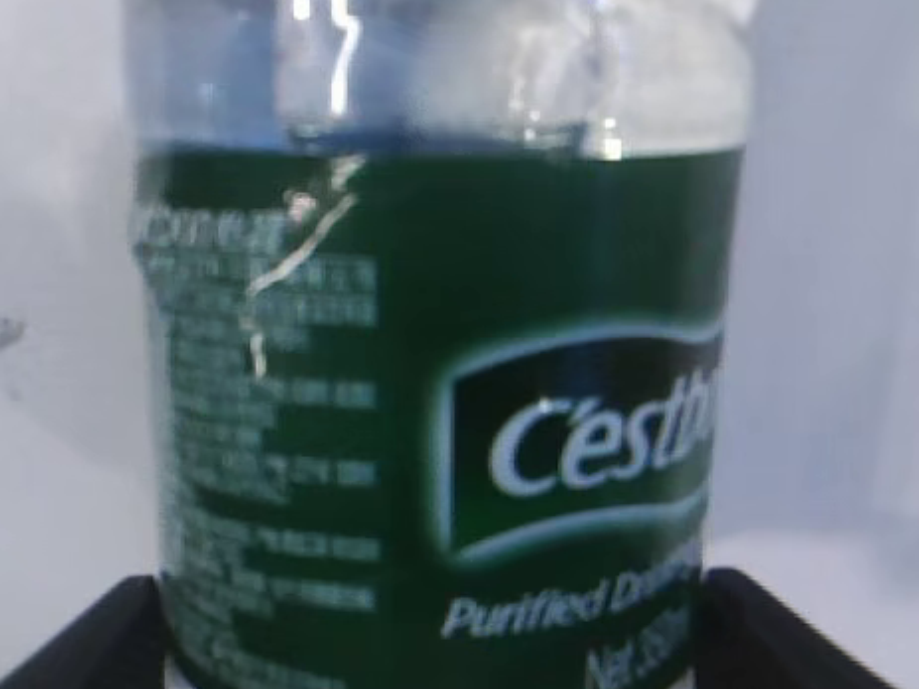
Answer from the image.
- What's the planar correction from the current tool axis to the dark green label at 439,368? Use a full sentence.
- To face the dark green label at 439,368 head-on, the hand should translate 0.1 cm right and 4.3 cm up.
